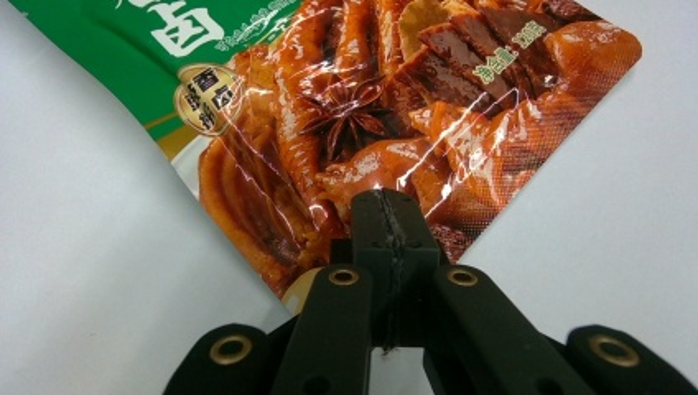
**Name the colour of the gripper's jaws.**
Black.

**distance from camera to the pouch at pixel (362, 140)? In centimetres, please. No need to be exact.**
Approximately 11 centimeters

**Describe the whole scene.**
A black gripper with brass-coloured rings at its joints reaches in from the bottom of the view, its closed jaws at the corner of a shiny food packet. The packet is green at the top left and printed with a picture of glossy reddish-brown meat and a star anise. It is seen against a plain, pale surface.

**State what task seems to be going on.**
Gripping a food packet by its corner.

